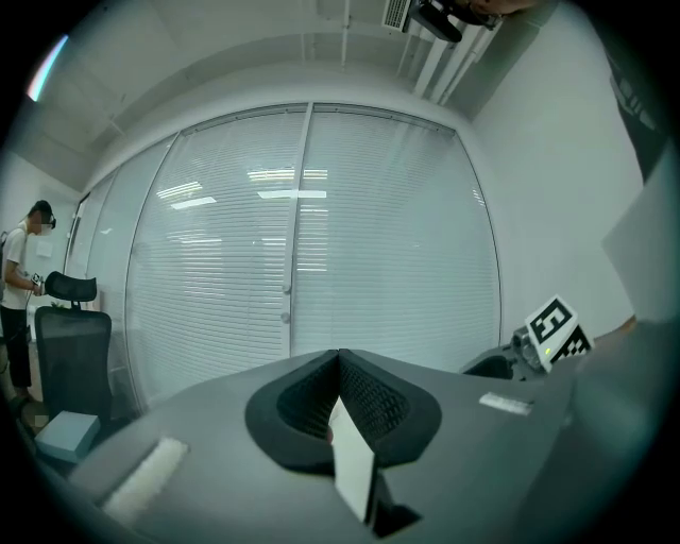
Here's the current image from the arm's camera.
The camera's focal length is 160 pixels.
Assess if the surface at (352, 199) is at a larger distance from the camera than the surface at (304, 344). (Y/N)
Y
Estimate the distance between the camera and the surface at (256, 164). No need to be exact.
About 67 cm.
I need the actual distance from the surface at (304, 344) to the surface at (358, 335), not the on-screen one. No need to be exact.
Approximately 21 cm.
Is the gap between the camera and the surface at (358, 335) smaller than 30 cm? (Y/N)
N
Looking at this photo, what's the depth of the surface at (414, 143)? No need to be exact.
Close to 77 cm.
